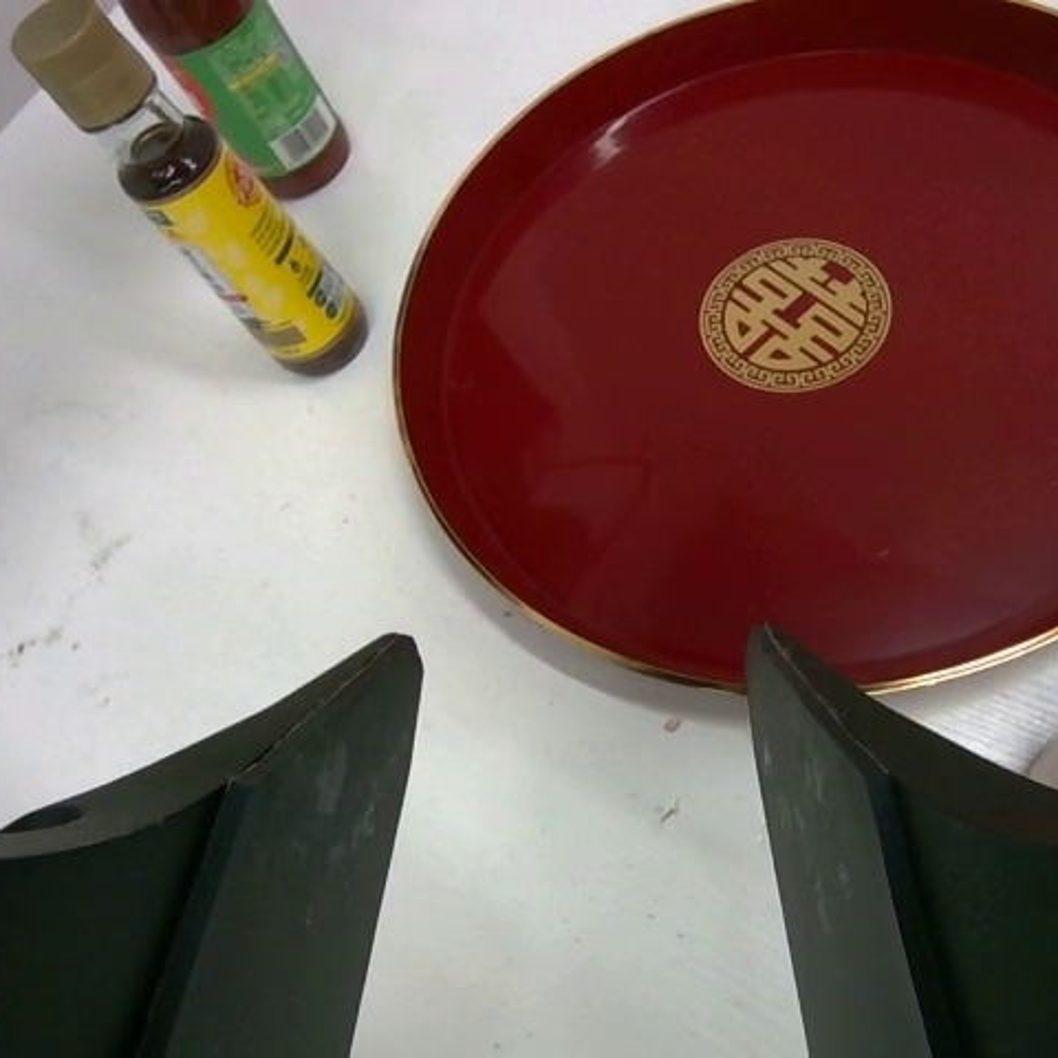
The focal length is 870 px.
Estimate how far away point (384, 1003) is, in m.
0.260
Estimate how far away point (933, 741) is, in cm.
9.3
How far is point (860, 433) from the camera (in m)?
0.296
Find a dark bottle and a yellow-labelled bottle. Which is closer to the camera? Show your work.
Dark bottle: at (225, 49), depth ≈ 35.7 cm
Yellow-labelled bottle: at (197, 192), depth ≈ 28.5 cm
Depths: 28.5 < 35.7
Closer: yellow-labelled bottle
